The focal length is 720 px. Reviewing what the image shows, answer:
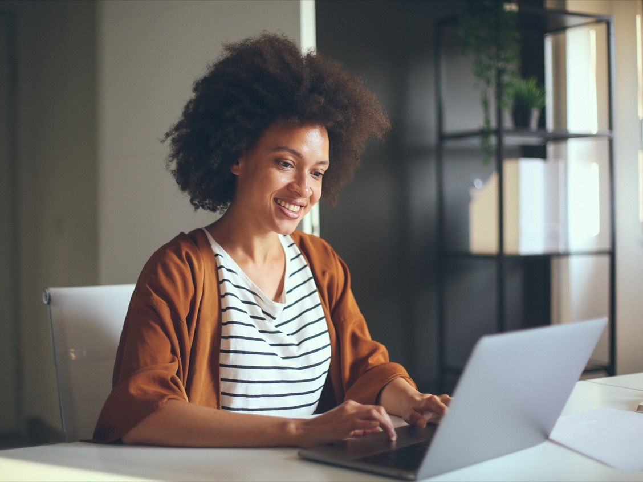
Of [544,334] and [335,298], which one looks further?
[335,298]

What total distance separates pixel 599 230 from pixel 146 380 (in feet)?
9.62

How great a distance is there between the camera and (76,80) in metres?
2.11

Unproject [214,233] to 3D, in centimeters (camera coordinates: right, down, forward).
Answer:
(-23, -2, 152)

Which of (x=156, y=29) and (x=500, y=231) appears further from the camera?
(x=500, y=231)

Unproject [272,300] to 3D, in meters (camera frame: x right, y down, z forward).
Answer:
(-0.10, 0.12, 1.50)

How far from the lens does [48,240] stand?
2.13 metres

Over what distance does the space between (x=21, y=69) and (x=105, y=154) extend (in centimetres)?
34

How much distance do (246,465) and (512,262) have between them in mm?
2851

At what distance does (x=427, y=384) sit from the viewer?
3335 mm

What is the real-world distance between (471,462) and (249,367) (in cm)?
58

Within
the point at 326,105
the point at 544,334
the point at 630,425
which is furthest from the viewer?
the point at 326,105

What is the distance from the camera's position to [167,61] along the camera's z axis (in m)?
2.20

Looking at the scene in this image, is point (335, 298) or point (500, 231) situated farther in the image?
point (500, 231)

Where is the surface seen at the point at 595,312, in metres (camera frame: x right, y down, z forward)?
(1.35, 0.35, 3.52)

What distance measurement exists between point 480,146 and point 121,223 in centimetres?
188

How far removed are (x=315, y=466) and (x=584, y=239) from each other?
2.94 metres

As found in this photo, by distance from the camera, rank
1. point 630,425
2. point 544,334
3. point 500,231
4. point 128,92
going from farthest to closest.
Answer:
point 500,231 → point 128,92 → point 630,425 → point 544,334

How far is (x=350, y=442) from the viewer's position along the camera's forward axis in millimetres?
1012

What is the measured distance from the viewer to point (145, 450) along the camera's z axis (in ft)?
3.44

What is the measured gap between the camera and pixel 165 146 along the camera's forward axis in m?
2.21

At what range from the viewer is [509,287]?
3.58 m

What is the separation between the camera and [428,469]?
0.86 metres
